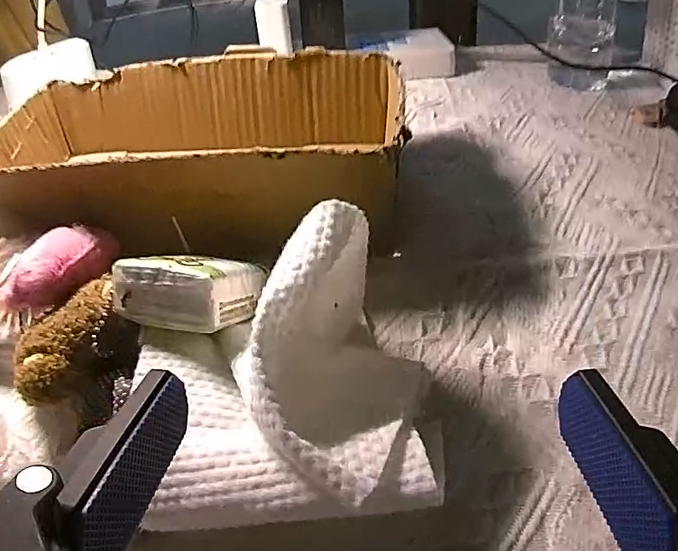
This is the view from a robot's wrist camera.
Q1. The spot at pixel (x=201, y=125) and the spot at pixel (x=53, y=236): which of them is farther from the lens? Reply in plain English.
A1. My answer is the spot at pixel (x=201, y=125).

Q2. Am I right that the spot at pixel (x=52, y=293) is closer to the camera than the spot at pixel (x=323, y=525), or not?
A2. Nope

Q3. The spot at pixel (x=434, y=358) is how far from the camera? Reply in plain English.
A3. Approximately 21.7 cm.

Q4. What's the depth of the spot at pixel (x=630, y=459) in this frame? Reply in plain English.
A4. About 8.1 cm from the camera.

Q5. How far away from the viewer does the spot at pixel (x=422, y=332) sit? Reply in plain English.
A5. 22.8 cm.

